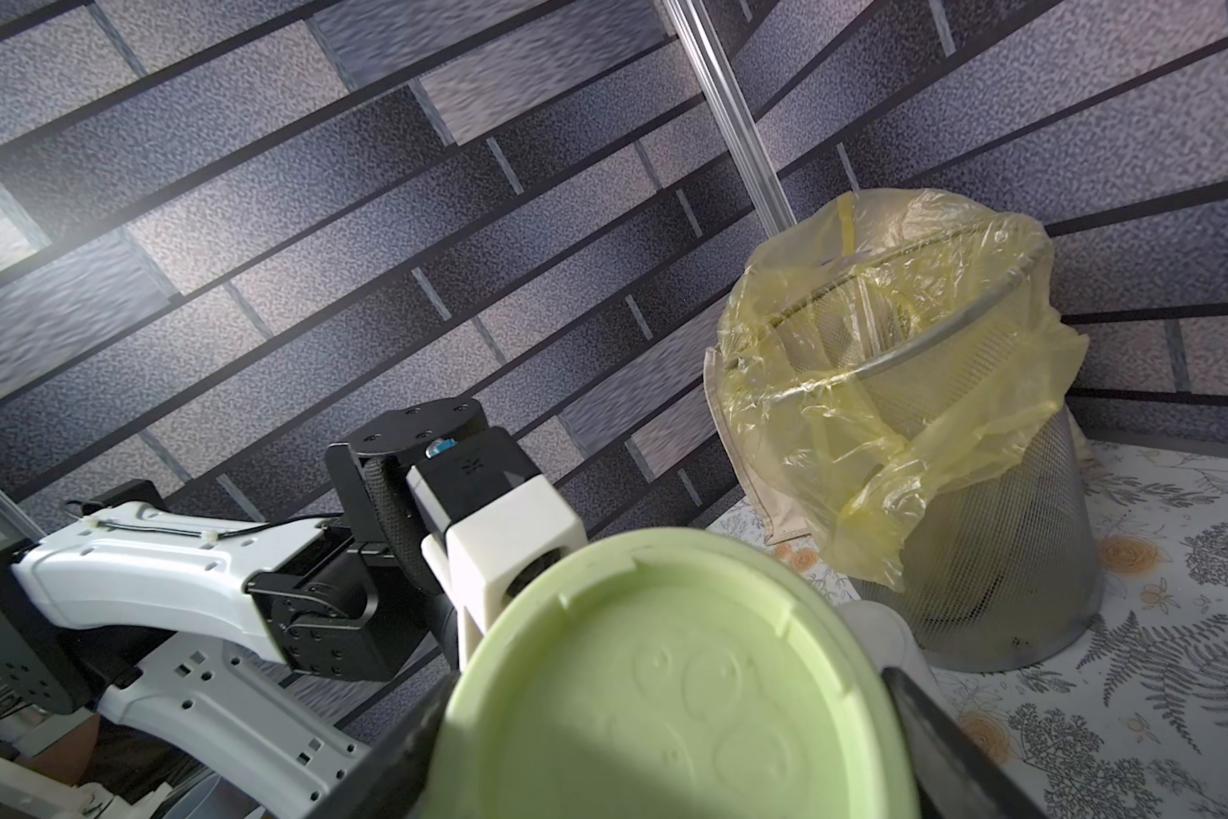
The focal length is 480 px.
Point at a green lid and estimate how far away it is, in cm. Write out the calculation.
Position in the image: (671, 708)
Edges: (456, 688), (884, 688)
Size in the image = 884 - 456 = 428 px
True size: about 7.2 cm
Distance from the camera = focal length * true size / size in the image = 480 * 7.2 / 428 = 8.1 cm
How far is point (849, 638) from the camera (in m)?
0.08
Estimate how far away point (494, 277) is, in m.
0.66
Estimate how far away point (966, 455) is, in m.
0.26
